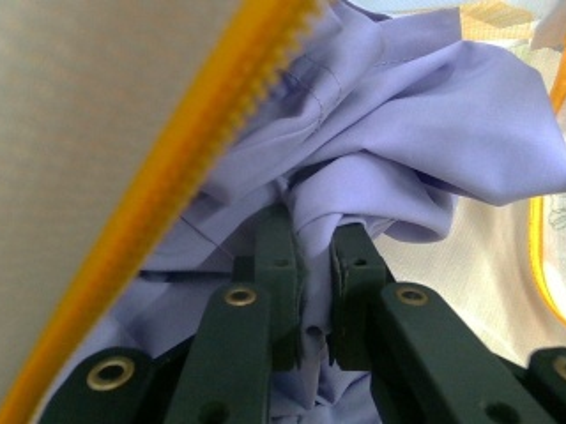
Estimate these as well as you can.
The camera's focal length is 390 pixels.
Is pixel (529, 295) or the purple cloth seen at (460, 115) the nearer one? the purple cloth seen at (460, 115)
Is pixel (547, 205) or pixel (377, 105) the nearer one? pixel (377, 105)
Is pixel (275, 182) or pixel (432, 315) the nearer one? pixel (432, 315)
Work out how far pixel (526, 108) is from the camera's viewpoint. approximately 94 millimetres
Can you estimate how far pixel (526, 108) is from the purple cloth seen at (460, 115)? approximately 16 millimetres
